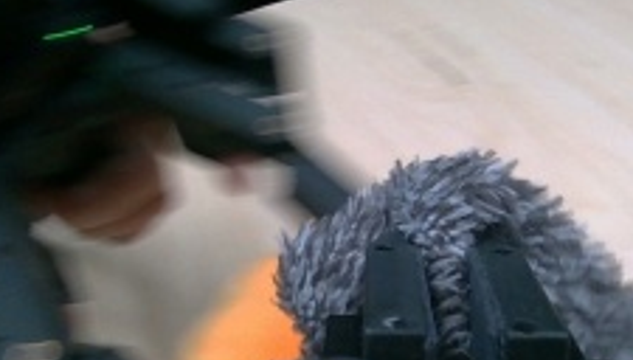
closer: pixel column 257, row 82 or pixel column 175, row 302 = Pixel column 257, row 82
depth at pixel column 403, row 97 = 38.9 cm
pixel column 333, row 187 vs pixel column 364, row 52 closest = Pixel column 333, row 187
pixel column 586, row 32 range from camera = 42.0 cm
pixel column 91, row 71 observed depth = 15.6 cm
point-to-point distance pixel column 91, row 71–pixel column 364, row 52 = 30.7 cm
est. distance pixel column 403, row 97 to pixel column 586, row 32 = 14.6 cm
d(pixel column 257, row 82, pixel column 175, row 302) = 16.0 cm
